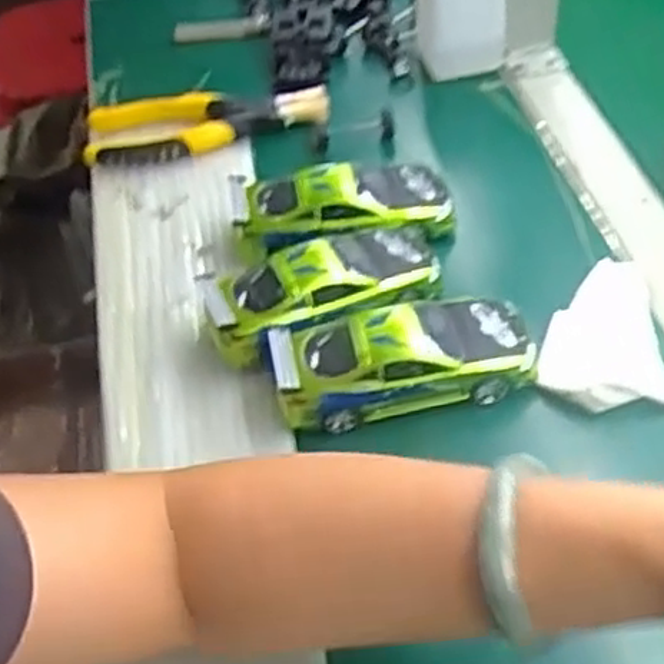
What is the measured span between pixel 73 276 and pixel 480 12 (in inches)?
18.66

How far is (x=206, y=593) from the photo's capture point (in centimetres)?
36.0

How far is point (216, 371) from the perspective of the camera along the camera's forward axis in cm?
51.1

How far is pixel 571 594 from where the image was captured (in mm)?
307

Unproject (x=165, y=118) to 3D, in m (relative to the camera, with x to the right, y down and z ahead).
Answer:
(-0.118, -0.152, 0.663)

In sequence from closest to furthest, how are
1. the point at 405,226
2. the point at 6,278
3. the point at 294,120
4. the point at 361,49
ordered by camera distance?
the point at 405,226 < the point at 294,120 < the point at 361,49 < the point at 6,278

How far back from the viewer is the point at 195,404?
1.657 feet

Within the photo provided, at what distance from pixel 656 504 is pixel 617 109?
2.344 ft

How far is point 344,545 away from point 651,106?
2.324ft

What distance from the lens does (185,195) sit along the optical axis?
0.615m

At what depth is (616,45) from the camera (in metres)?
0.901

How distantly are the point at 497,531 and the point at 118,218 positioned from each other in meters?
0.384

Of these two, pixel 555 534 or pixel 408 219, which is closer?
pixel 555 534

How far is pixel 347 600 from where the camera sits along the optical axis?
13.69 inches

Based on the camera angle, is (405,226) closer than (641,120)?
Yes

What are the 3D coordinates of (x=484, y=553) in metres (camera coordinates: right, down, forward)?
(0.051, 0.073, 0.320)

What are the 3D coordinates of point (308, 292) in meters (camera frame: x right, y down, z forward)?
(-0.013, -0.021, 0.498)

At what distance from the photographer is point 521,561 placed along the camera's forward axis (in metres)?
0.315

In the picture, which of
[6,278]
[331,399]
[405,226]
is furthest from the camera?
[6,278]

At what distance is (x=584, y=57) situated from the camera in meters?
0.916

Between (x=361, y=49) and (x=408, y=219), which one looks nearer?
(x=408, y=219)

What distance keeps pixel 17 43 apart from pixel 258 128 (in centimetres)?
86.2

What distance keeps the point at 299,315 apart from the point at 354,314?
29 millimetres
